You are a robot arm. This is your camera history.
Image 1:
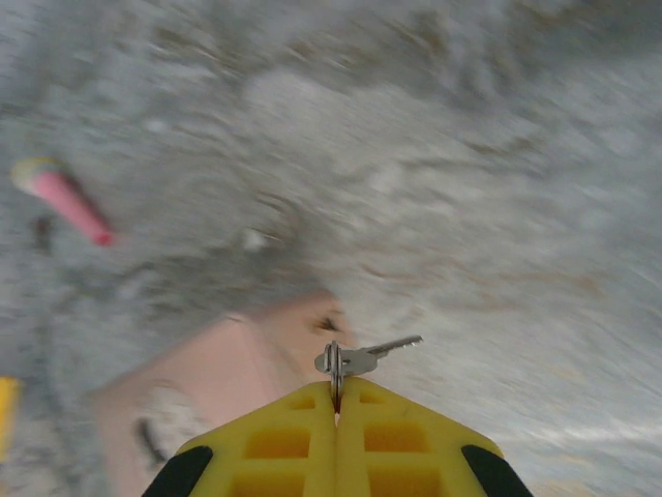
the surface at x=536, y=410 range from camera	8.7 inches
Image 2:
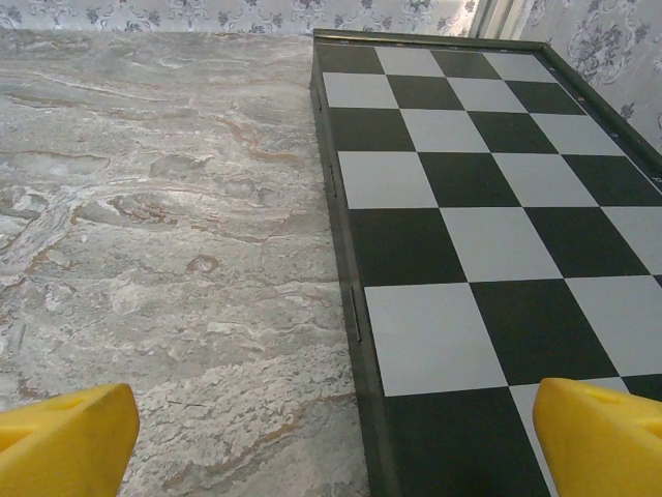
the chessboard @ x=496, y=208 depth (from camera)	7.1 inches
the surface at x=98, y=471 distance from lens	3.2 inches
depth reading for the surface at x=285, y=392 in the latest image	6.3 inches
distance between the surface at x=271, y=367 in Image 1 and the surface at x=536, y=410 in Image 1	5.9 inches
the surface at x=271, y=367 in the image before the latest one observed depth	8.8 inches
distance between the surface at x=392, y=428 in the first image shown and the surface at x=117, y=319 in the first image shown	20.1 inches
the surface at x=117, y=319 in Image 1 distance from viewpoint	19.5 inches
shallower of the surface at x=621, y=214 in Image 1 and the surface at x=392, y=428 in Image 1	The surface at x=392, y=428 in Image 1
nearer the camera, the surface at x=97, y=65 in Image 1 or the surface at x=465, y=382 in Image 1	The surface at x=465, y=382 in Image 1
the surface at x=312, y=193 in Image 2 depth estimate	9.3 inches
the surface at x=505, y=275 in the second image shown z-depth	6.1 inches
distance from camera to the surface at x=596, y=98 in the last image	9.9 inches
